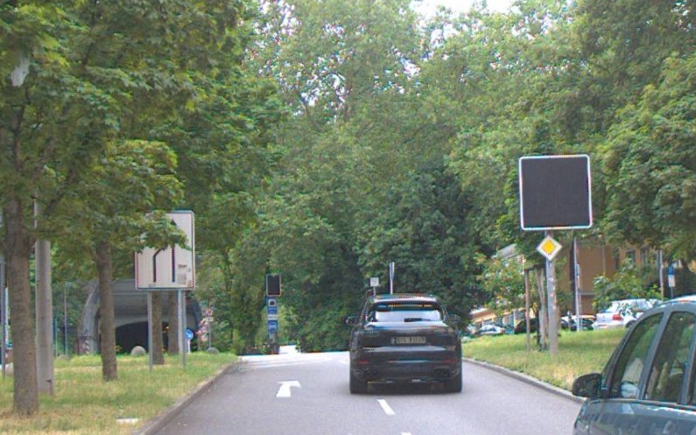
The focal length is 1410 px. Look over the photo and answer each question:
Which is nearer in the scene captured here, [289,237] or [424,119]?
[289,237]

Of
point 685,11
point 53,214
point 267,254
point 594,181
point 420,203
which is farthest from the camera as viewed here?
point 267,254

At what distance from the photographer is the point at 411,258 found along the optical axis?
226 ft

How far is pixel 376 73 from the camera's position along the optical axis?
2880 inches

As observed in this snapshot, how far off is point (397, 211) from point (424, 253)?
2765 mm

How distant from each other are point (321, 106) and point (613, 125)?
3849cm

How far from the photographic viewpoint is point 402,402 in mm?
22409

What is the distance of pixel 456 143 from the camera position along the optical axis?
69.0m

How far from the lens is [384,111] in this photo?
74.9m

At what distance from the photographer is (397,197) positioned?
70821 mm

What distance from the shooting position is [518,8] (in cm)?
6870

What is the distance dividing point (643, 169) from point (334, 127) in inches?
1618

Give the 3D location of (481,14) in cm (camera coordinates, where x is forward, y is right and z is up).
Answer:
(7809, 732, 1059)

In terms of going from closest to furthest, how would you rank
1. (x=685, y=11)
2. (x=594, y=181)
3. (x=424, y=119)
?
(x=594, y=181), (x=685, y=11), (x=424, y=119)

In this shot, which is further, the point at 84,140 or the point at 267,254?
the point at 267,254

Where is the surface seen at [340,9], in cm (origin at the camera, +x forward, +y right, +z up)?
(7108, -35, 986)

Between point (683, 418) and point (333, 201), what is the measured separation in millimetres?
63610

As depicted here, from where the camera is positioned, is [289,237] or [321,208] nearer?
[289,237]

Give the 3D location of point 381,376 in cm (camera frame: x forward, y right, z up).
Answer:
(2388, 57, -257)

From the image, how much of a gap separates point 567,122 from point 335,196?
31811mm

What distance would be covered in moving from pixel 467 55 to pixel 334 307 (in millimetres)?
14394

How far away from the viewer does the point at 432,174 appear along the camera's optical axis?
71425 mm

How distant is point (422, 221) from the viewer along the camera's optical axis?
68.9 meters
